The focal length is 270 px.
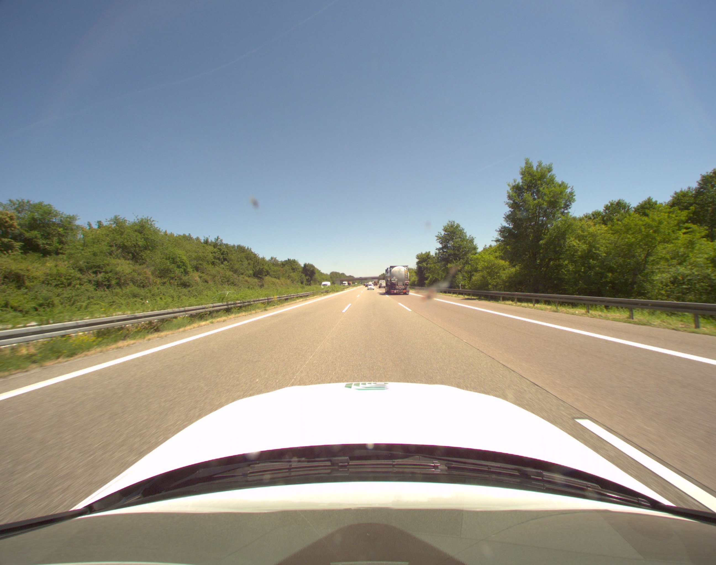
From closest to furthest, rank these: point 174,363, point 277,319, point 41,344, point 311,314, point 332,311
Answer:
point 174,363
point 41,344
point 277,319
point 311,314
point 332,311

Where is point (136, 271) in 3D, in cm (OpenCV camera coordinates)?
(-3111, -123, 3673)

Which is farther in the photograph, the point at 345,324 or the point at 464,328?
the point at 345,324

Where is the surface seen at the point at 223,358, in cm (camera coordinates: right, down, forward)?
(-293, 161, 562)

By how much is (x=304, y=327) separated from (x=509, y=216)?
70.2 feet

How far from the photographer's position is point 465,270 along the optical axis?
37.3m

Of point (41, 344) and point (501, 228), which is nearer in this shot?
point (41, 344)

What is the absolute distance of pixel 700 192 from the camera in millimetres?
26552

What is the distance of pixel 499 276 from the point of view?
28.9 metres

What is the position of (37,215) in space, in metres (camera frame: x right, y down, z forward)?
(-47.69, -9.44, 39.28)

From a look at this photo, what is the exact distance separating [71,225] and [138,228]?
8.61 meters

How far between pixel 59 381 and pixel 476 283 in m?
34.2

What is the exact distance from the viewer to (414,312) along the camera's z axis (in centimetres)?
1412

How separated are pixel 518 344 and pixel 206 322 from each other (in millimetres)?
11640

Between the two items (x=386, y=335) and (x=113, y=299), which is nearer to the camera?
(x=386, y=335)

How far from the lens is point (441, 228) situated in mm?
42261

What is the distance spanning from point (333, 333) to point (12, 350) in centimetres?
719

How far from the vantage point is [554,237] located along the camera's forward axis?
19106 mm

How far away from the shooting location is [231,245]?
251ft

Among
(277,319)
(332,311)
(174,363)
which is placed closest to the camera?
(174,363)

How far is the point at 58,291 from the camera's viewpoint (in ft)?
86.2

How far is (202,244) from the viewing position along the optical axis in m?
62.6

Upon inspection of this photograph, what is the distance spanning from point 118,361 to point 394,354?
19.2 feet
